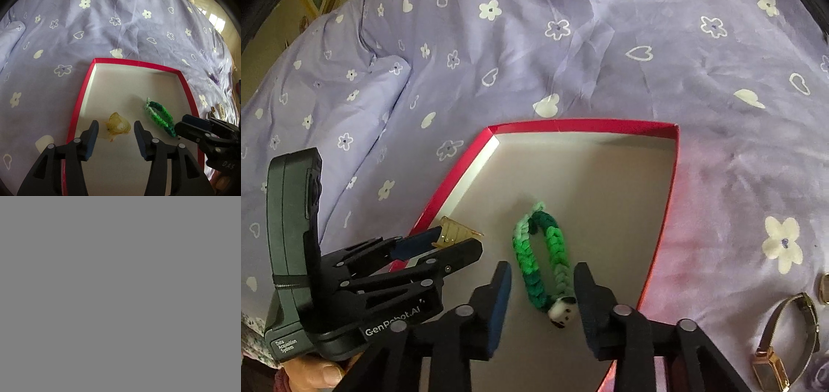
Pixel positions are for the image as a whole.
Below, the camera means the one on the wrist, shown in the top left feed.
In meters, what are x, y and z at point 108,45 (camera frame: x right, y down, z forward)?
(-0.023, -0.151, 0.232)

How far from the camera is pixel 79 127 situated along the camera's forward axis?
0.123m

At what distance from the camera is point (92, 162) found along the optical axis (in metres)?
0.101

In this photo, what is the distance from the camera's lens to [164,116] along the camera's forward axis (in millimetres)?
140

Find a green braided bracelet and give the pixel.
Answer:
[160, 116]

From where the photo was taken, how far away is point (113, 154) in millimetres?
110

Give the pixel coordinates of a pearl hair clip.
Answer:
[221, 110]

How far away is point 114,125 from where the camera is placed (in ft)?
0.348

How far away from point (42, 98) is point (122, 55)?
211 mm

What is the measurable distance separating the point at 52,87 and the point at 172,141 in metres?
0.236

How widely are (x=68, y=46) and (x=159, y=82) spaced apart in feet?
0.844

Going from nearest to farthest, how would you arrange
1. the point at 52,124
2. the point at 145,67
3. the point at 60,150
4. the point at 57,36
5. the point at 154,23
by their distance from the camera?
the point at 60,150 < the point at 52,124 < the point at 145,67 < the point at 57,36 < the point at 154,23

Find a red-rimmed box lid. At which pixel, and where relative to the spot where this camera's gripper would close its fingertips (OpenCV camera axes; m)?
(136,62), offset (0.043, -0.113, 0.054)

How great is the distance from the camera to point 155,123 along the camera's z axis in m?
0.138

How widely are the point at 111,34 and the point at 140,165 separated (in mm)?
331

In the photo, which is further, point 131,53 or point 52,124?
point 131,53

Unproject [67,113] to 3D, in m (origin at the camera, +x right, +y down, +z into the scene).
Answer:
(-0.075, 0.022, 0.129)

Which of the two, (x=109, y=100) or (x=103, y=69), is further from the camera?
(x=103, y=69)

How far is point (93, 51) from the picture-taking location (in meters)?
0.212

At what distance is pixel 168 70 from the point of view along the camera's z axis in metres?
0.189
